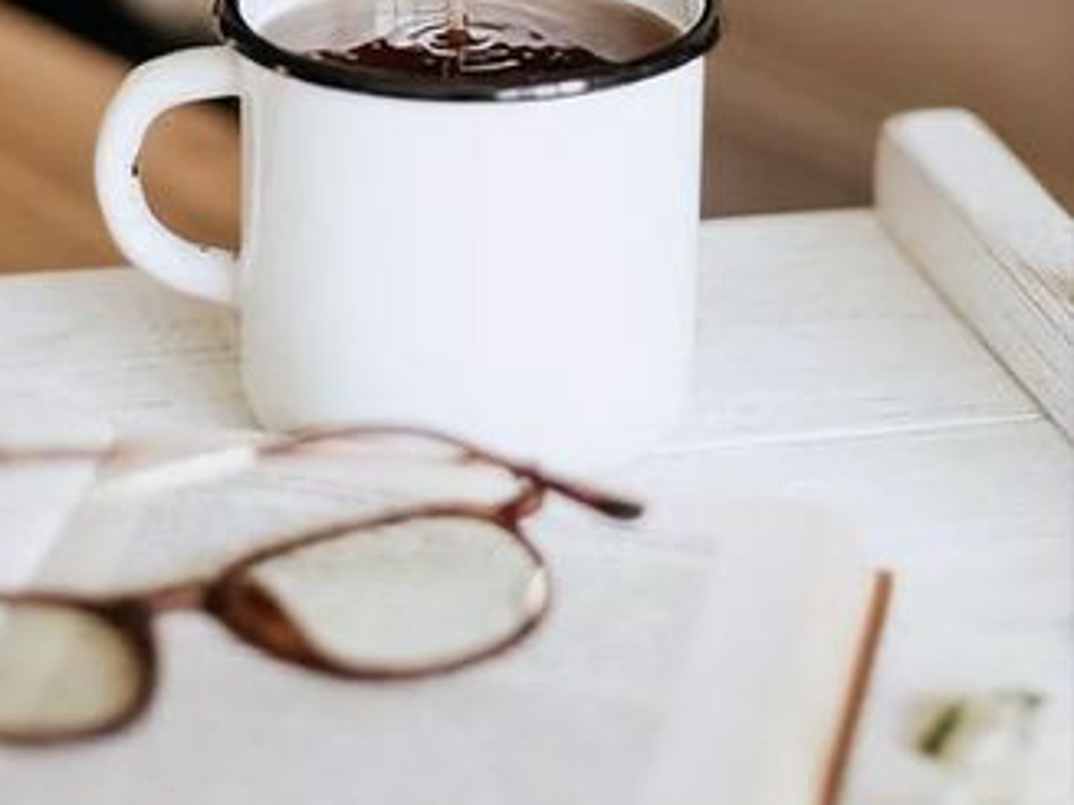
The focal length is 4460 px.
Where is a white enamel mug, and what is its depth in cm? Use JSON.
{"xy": [445, 202], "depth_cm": 76.6}
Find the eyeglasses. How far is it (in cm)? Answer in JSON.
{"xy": [254, 599], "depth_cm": 69.9}
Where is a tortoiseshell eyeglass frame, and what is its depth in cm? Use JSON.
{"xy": [172, 596], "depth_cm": 69.9}
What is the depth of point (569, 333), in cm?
78.0
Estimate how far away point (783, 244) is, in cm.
91.5
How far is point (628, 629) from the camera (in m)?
0.70
